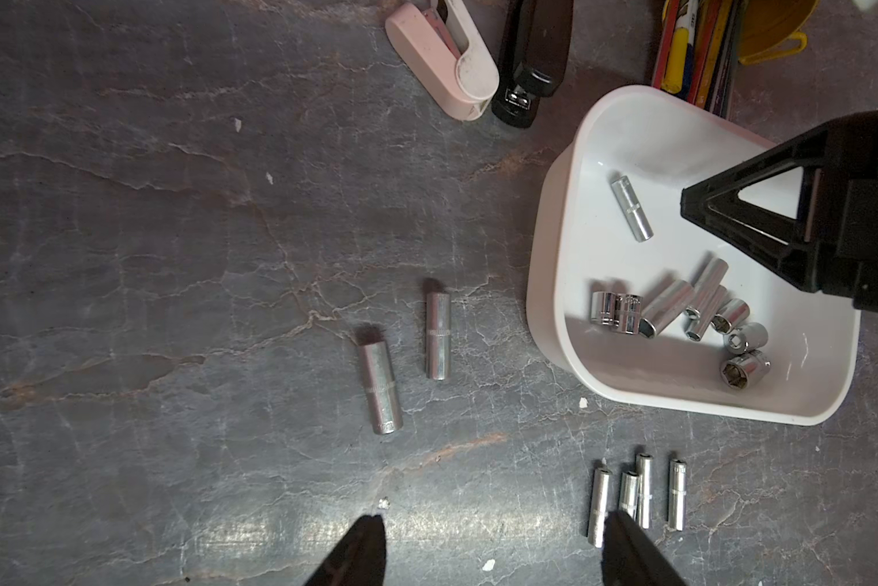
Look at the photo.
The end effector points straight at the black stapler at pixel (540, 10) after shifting 2.7 centimeters to the right and 13.2 centimeters up.
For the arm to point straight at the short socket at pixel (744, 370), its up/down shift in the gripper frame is 8.7 centimeters down.
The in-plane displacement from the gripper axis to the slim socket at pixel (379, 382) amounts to 6.3 centimeters to the left and 4.1 centimeters down.
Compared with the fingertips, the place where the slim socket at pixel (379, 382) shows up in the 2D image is higher.
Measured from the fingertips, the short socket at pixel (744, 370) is 28.6 centimeters away.
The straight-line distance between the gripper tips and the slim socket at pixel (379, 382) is 13.5 centimeters.
